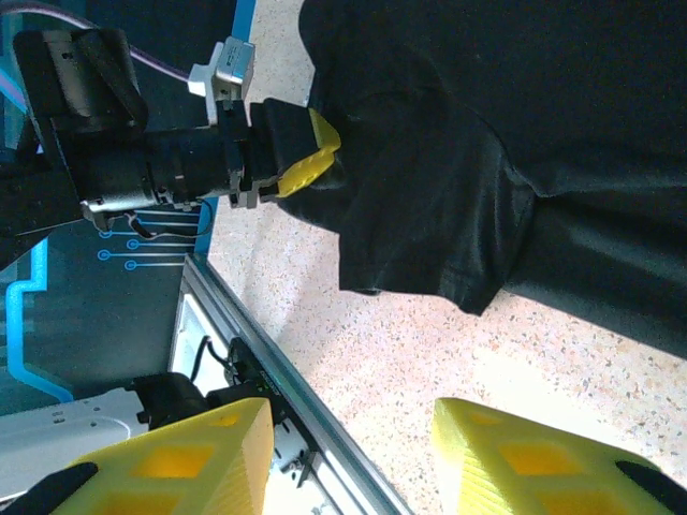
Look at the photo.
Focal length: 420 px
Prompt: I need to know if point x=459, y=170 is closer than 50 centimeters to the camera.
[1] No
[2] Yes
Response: 2

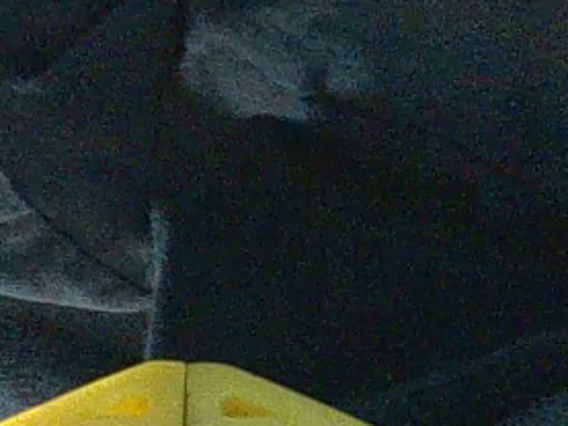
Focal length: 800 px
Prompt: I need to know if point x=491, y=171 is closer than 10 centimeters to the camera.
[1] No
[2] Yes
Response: 1

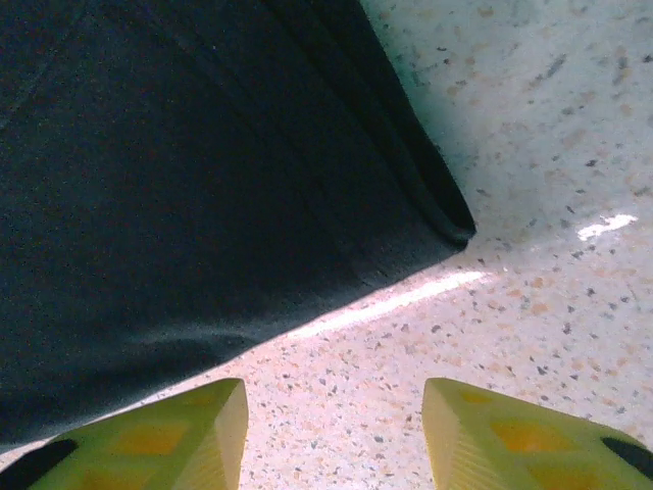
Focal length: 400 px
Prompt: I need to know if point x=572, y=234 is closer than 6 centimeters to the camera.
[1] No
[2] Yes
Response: 1

